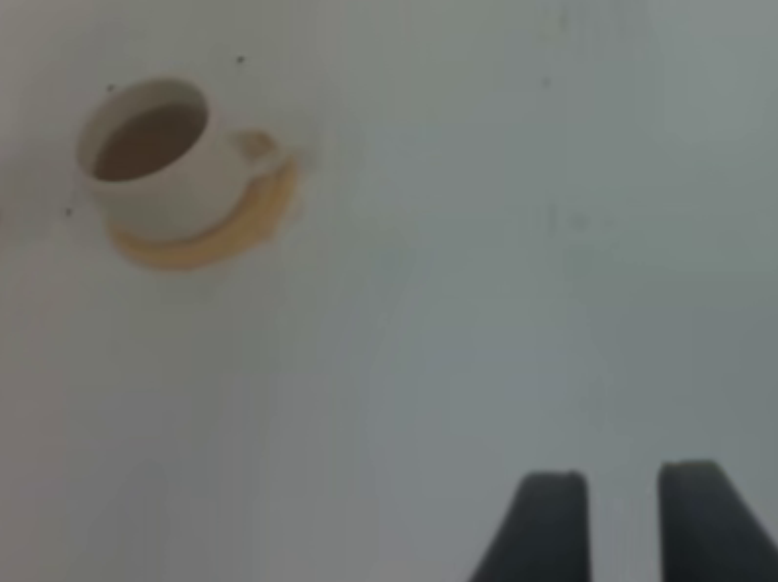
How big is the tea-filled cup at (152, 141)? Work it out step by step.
Real size ≈ 6.6 cm
Edge pixels: (108, 98), (227, 216)
Size in the image = √((227 - 108)² + (216 - 98)²) = 168 px
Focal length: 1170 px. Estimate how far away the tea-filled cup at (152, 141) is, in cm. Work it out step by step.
Distance = focal length × real size / size in the image = 1170 × 6.6 / 168 = 46.0 cm
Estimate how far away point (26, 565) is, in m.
0.392
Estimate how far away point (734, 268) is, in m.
0.433
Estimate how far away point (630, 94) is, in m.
0.493
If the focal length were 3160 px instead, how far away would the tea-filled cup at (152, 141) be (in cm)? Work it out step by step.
Distance = focal length × real size / size in the image = 3160 × 6.6 / 168 = 124.1 cm
